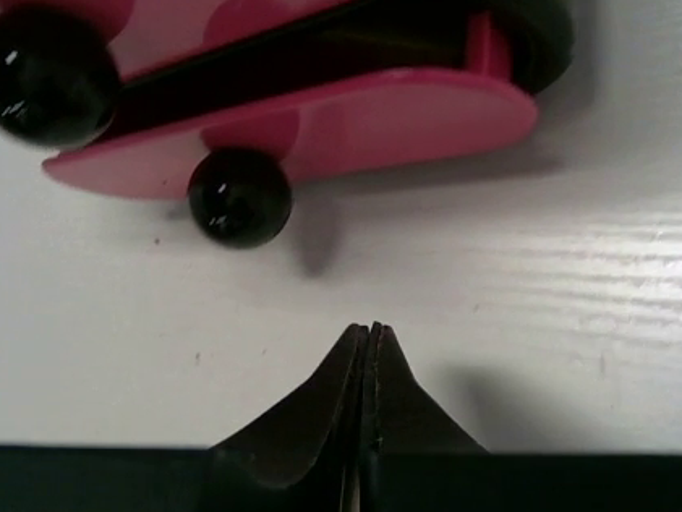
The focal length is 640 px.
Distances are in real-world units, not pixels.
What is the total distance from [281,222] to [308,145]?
24 mm

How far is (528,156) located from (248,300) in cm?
11.3

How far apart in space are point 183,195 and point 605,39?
15.5cm

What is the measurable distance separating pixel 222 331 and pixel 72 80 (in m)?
0.119

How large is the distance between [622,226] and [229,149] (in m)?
0.109

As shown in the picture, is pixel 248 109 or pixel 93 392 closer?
pixel 248 109

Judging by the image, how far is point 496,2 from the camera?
0.130 meters

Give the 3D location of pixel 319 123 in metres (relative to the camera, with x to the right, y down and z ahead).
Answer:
(-0.005, -0.033, 0.160)

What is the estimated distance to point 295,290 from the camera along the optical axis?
0.721ft

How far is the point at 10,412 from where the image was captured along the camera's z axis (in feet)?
1.080

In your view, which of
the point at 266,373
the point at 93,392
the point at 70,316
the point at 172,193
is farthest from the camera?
the point at 70,316

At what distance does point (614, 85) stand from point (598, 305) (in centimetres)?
5.8

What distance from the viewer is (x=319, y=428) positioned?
87 millimetres

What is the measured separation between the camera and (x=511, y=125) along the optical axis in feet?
0.479

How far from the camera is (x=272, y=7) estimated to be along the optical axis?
135 millimetres

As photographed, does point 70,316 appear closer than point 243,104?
No

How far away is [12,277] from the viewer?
1.154 feet

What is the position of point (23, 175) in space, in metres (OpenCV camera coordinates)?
(-0.173, -0.044, 0.363)

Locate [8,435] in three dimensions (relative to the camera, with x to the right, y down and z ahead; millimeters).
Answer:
(-165, 89, 327)

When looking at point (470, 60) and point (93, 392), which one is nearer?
point (470, 60)

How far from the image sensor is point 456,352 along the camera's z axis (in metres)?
0.176

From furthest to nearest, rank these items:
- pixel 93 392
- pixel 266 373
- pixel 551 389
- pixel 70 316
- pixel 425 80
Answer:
1. pixel 70 316
2. pixel 93 392
3. pixel 266 373
4. pixel 551 389
5. pixel 425 80

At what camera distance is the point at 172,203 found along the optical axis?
27.3 centimetres
